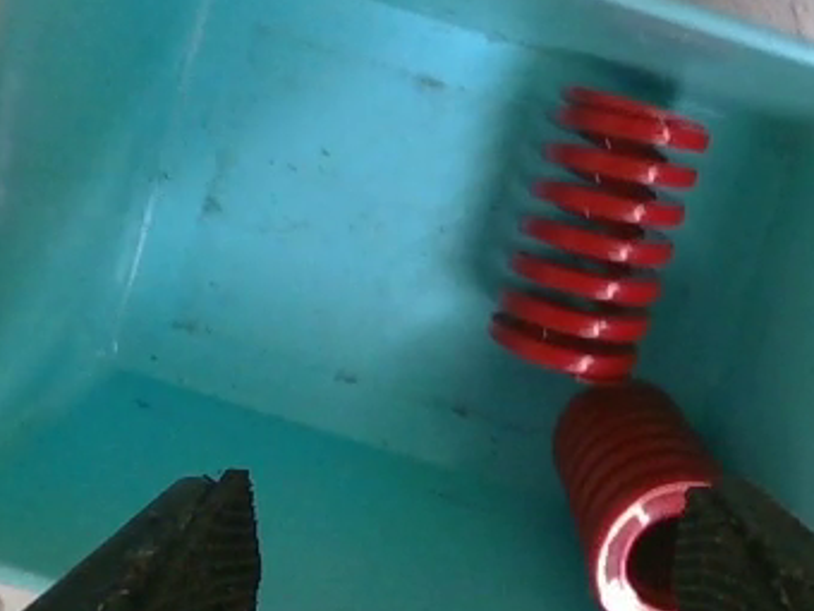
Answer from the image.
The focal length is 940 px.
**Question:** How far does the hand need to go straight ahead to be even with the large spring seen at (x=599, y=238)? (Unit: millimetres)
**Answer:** Around 77 millimetres to go.

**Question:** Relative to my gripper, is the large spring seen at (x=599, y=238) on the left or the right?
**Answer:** The answer is right.

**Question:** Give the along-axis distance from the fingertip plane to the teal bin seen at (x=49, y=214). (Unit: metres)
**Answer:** 0.065 metres.

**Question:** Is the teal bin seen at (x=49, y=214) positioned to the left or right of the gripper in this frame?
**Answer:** Hmm, left.

